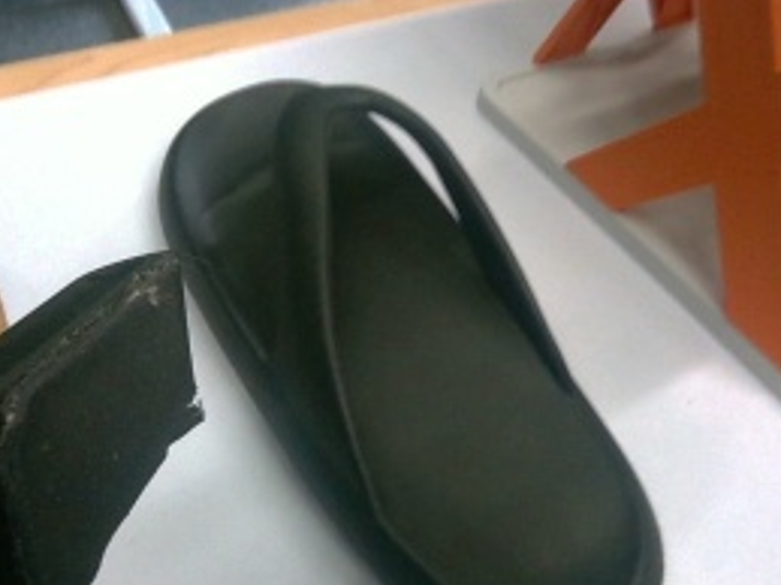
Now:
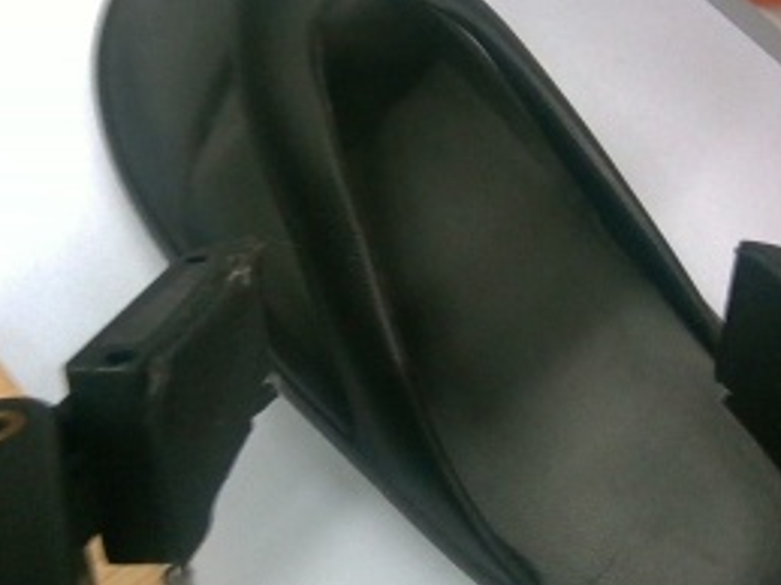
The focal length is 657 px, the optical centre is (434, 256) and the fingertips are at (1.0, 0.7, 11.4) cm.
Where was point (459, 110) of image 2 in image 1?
[410, 215]
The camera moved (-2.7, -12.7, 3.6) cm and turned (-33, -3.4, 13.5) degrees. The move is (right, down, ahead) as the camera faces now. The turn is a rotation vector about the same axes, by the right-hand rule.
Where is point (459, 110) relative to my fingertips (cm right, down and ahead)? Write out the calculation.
Same point in image 1: (410, 215)
Lens distortion: small
With the camera's turn undone = (410, 215) rotated by (33, 3.4, -13.5) degrees = (385, -223)
Disparity in y = -223 - 110 = -333 px
Pixels from centre = -223 - 256 = -479 px
Depth = (focal length * move down - pixels from centre * move ahead) / disparity = (657 * (-12.7) - (-479) * 3.6) / (-333) = (-8343.9 - (-1724.4)) / (-333) = -6619.5 / (-333) = 19.9 cm
Right of the camera = (x - centre x) * depth / focal length = (459 - 434) * 19.9 / 657 = 0.8 cm
Down from the camera = (y - centre y) * depth / focal length = (110 - 256) * 19.9 / 657 = -4.4 cm
From the fingertips = (right, down, depth) - fingertips = (0.8, -4.4, 19.9) - (1.0, 0.7, 11.4) = (-0.2, -5.1, 8.5) cm
Between the fingers? no
